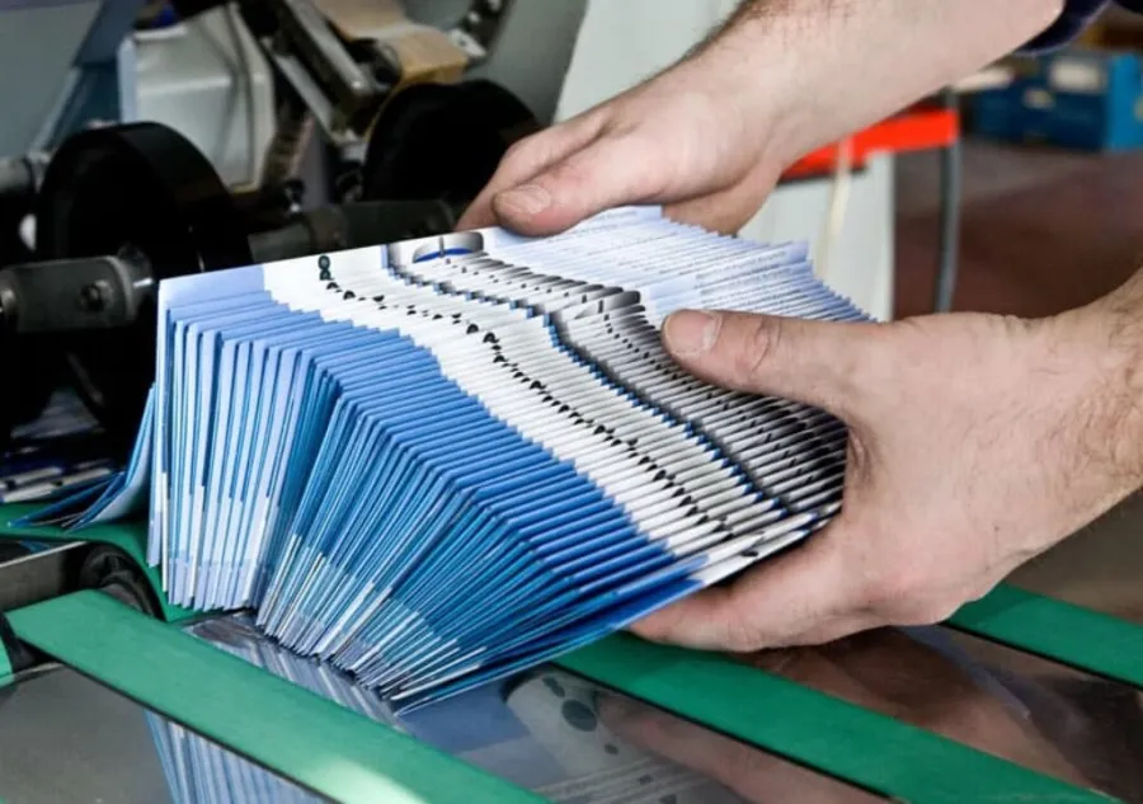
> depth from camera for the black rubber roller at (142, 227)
103.3 cm.
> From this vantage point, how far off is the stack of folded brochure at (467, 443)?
83.0 cm.
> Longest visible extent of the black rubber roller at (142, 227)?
14.5 cm.
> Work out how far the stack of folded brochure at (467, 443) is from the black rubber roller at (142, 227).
27.5 cm.
